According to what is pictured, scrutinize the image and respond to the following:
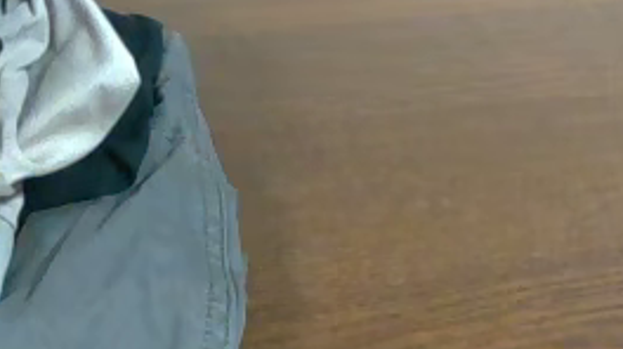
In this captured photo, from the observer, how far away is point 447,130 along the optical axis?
0.410 metres

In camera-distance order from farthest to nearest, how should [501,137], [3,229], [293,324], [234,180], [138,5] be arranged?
[138,5]
[501,137]
[234,180]
[293,324]
[3,229]

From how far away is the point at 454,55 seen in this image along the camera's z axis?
47.1cm

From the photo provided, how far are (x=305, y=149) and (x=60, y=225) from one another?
15.6 cm

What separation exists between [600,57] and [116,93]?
1.078 ft

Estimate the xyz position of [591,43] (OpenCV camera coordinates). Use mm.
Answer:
(171, -80, 487)

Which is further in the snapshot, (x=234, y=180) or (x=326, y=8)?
(x=326, y=8)

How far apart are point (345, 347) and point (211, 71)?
0.212 meters

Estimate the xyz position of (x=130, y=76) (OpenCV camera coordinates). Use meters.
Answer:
(-0.058, -0.031, 0.246)

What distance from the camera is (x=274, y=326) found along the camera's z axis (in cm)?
30.3

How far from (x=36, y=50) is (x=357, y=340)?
0.159m

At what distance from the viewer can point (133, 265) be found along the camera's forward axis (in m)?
0.256

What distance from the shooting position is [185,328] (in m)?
0.250

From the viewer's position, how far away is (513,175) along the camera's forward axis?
383mm

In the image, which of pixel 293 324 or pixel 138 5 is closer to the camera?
pixel 293 324

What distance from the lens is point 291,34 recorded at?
0.487 m

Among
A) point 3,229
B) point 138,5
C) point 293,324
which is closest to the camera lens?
point 3,229

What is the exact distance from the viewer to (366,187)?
1.222ft

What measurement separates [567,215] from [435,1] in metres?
0.216

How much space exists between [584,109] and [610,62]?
5.9 centimetres

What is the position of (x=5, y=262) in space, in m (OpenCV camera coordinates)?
(-0.102, 0.030, 0.250)

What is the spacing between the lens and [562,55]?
1.554 feet
